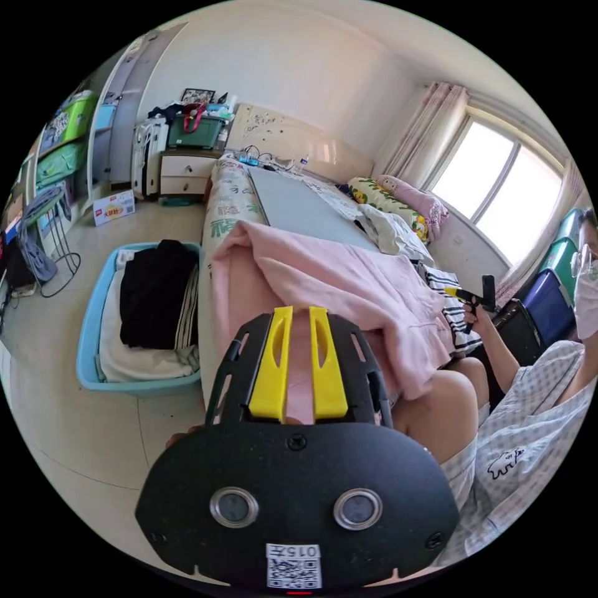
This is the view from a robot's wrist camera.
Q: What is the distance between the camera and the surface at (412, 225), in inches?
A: 55.0 in
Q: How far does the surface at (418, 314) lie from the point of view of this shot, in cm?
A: 41.7 cm
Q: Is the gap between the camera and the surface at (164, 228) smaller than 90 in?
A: yes
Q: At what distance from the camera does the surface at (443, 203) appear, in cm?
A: 162.9 cm
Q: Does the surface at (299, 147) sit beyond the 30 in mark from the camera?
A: yes
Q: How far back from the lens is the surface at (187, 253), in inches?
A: 24.7 in
